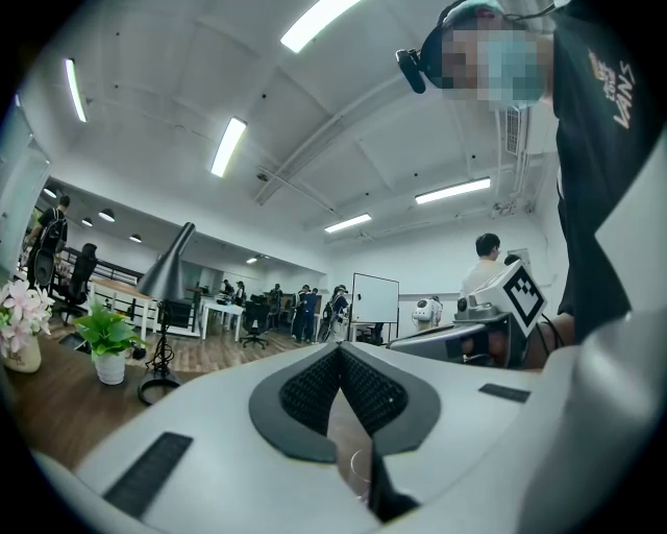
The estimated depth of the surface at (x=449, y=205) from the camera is 274.5 cm.
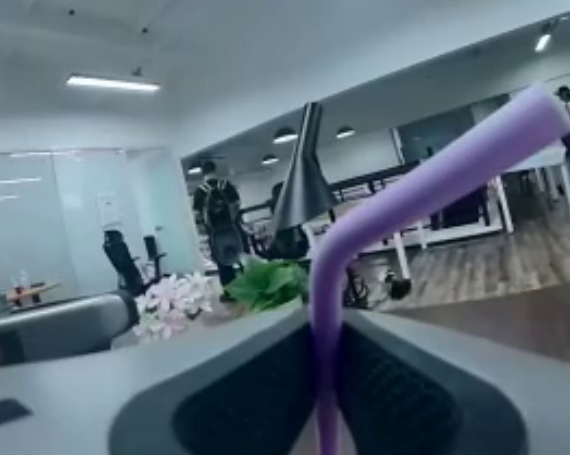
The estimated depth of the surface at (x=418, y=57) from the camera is 319.3 cm.
